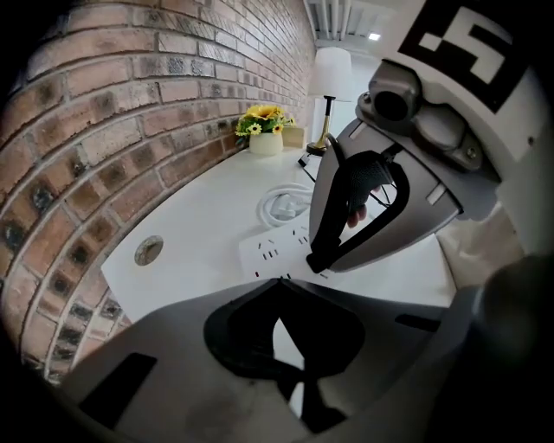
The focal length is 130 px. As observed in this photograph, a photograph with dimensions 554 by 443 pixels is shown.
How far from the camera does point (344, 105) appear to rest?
7.845ft

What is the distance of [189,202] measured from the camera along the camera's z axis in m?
0.238

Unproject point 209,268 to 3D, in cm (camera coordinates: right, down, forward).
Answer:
(-8.5, 6.3, 14.4)

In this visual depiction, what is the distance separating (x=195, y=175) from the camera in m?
0.319

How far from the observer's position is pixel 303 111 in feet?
4.919

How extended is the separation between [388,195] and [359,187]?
27.4 centimetres

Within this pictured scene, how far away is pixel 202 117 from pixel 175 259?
0.362 m

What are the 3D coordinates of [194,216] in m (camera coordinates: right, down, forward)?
(-0.149, -0.001, 0.209)

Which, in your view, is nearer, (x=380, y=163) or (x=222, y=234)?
(x=380, y=163)

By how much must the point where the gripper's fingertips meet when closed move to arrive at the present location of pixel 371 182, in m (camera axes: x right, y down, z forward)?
(0.074, -0.085, -0.012)

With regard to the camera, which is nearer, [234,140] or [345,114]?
[234,140]

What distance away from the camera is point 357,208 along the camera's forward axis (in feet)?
0.403

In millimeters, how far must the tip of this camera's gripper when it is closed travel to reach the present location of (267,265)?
32

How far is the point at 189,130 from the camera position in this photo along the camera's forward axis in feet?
0.831

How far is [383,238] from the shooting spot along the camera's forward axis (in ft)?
0.225

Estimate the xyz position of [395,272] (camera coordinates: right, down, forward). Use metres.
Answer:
(0.160, 0.076, 0.135)

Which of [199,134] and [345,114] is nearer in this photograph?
[199,134]

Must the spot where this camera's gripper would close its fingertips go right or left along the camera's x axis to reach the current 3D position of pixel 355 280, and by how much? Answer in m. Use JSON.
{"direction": "right", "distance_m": 0.084}

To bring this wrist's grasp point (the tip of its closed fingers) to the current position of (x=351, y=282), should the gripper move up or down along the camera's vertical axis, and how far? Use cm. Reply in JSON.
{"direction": "down", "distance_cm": 2.3}

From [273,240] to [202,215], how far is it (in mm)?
145

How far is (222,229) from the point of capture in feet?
0.621

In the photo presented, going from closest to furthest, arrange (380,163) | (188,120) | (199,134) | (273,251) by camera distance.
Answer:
(380,163) → (273,251) → (188,120) → (199,134)

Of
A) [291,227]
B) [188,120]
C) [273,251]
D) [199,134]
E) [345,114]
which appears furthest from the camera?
[345,114]

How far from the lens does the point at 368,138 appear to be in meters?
0.072

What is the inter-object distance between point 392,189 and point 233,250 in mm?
431

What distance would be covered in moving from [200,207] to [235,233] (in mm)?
106

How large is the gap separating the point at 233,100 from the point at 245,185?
0.358 meters
